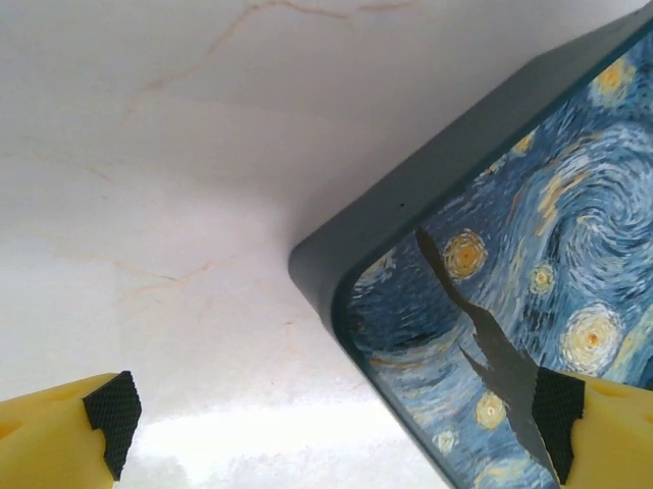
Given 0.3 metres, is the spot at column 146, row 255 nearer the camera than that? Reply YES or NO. YES.
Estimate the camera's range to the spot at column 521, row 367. 0.132 metres.
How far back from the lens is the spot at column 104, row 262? 0.152 metres.
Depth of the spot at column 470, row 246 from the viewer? 0.122 metres.
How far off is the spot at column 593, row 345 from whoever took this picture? 0.140 metres.
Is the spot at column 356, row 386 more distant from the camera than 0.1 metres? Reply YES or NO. YES.
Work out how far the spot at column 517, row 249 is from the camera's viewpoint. 0.128 metres.
